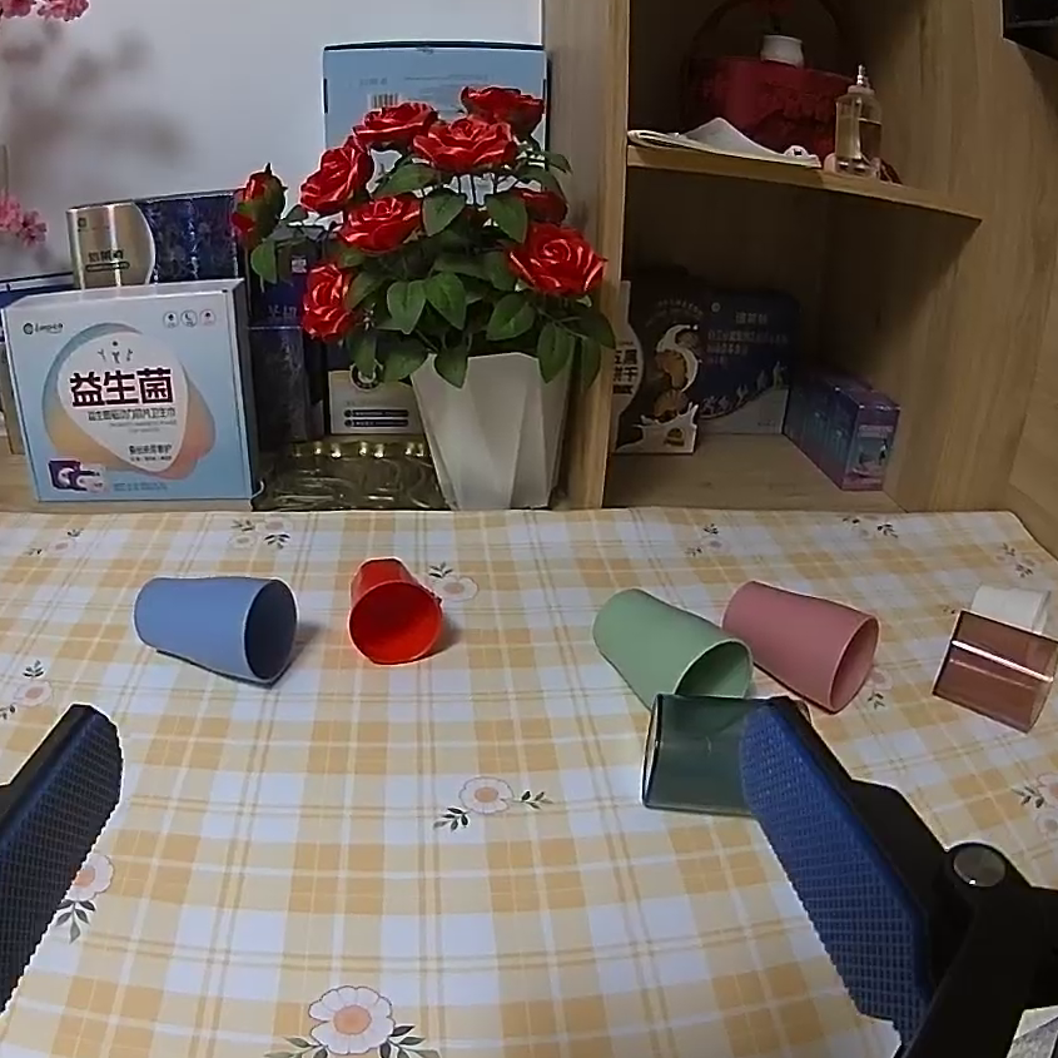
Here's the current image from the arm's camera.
To start with the leftmost of the two items in the image, which should the arm pick up, the red cup seen at (392,616) or the pink cup seen at (816,645)?
(1) the red cup
(2) the pink cup
1

After turning this image 90 degrees to the left, is the blue-white box seen at (128,380) in the top or bottom half?
(1) top
(2) bottom
2

In image coordinates where x increases rightward, what sign, negative or positive, does the horizontal displacement from the pink cup seen at (816,645) to the green cup seen at (656,645) have?
(1) negative
(2) positive
1

With the gripper at the image centre, which of its sides is less likely to bump the blue-white box seen at (128,380), right or left?
(1) left
(2) right
2

Suppose a straight sweep across the picture passes the red cup seen at (392,616) and then the green cup seen at (656,645). Does it end on the left or right side?
(1) right
(2) left
1

